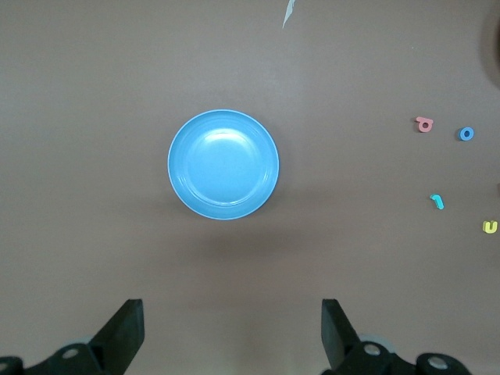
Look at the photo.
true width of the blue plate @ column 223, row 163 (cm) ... 19.9
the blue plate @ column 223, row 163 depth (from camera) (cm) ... 55.7
